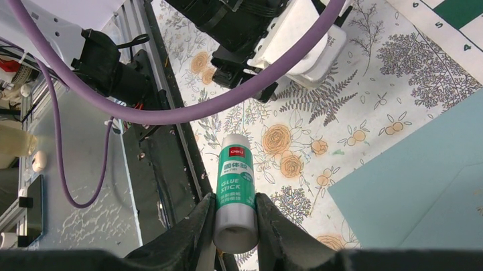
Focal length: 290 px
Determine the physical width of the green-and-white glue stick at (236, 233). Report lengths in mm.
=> 18 millimetres
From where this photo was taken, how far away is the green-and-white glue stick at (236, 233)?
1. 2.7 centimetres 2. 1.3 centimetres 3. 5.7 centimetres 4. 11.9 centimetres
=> 4
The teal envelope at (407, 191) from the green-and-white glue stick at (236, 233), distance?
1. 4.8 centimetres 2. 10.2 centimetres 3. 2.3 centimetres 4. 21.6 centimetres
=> 4
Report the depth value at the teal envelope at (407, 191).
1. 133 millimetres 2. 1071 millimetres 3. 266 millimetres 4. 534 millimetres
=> 3
